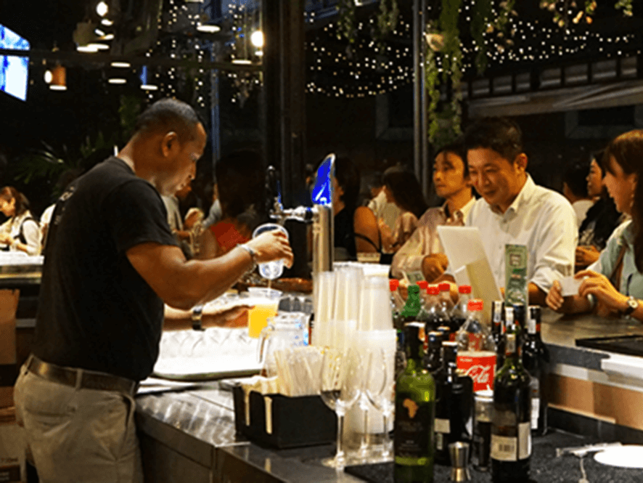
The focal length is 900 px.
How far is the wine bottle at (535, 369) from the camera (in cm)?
224.2
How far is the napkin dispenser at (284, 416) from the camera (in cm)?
214.8
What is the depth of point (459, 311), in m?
2.46
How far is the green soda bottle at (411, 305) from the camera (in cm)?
238.7
